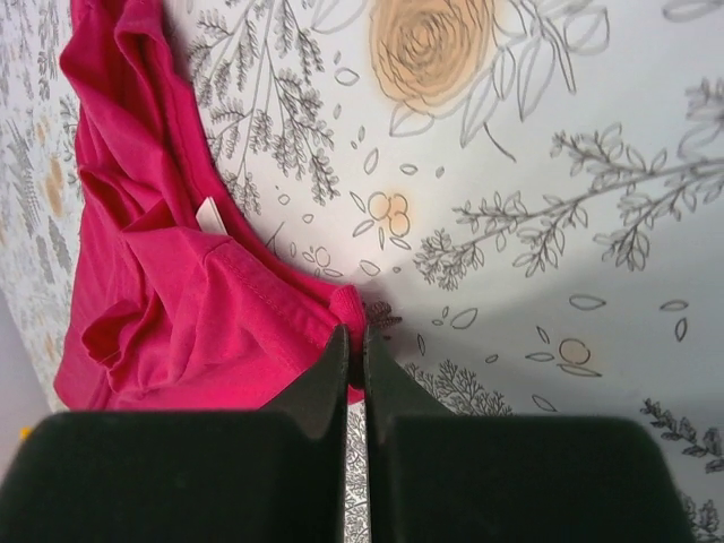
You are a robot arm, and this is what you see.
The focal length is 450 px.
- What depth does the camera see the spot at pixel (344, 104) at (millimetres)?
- 143 mm.
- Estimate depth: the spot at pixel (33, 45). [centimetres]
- 33.9 cm.
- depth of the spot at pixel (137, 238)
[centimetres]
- 22.0 cm.
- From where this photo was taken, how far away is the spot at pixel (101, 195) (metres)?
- 0.246 m.
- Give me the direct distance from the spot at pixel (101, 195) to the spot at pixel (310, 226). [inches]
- 5.9 in.
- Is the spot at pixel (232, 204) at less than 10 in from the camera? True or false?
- True.
